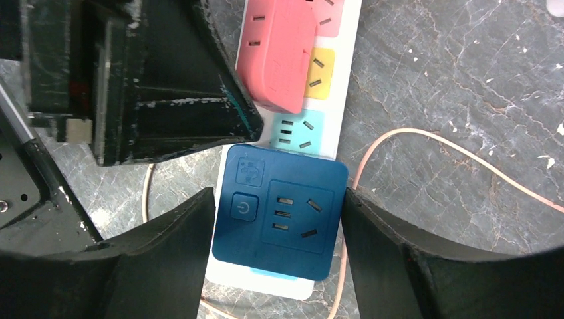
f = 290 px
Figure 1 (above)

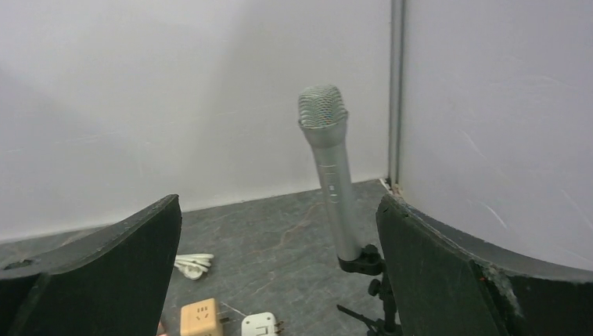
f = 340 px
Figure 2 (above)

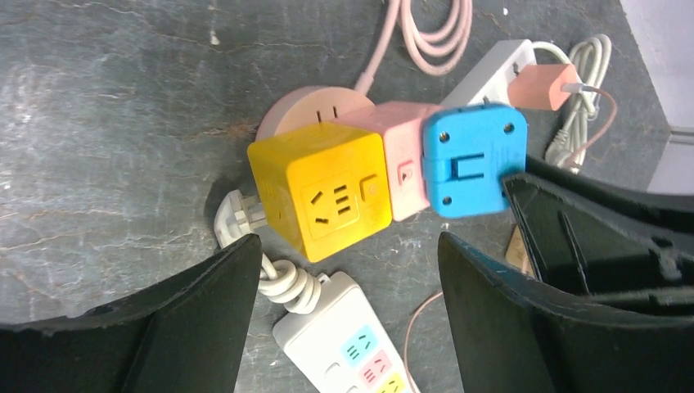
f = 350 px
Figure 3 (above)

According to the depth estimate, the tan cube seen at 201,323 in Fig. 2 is 0.525 m from the camera.
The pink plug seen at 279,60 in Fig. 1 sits 0.150 m from the camera.
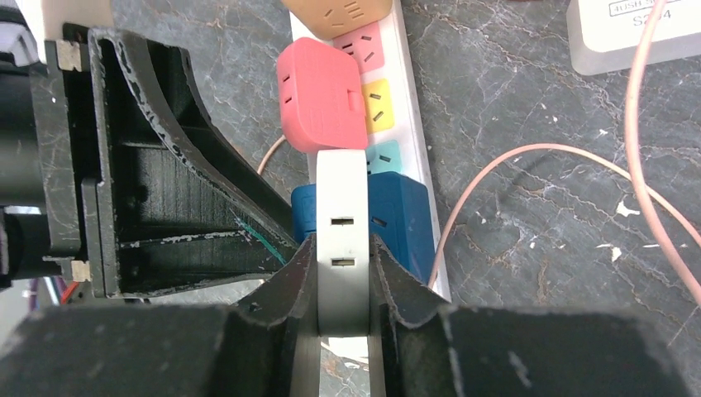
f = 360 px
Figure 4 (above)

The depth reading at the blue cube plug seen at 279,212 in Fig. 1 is 0.138 m.
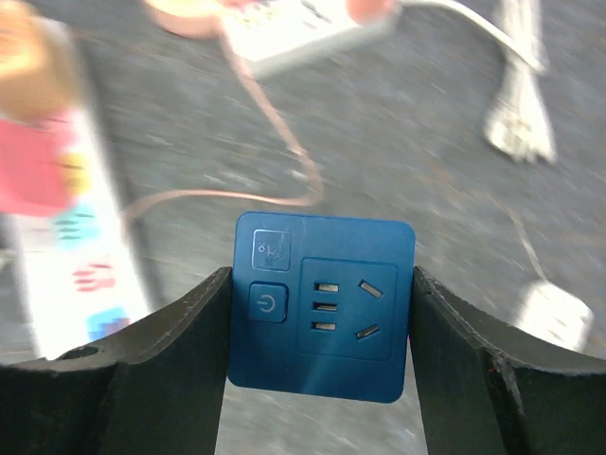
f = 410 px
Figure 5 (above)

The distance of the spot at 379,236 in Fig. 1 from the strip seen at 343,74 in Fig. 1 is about 0.130 m.
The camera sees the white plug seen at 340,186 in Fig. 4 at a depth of 0.119 m.
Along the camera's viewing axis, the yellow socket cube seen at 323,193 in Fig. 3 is 0.182 m out.
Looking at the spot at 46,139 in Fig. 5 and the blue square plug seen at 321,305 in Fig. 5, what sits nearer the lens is the blue square plug seen at 321,305 in Fig. 5.
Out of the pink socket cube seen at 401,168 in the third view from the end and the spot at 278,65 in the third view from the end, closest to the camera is the pink socket cube seen at 401,168 in the third view from the end.
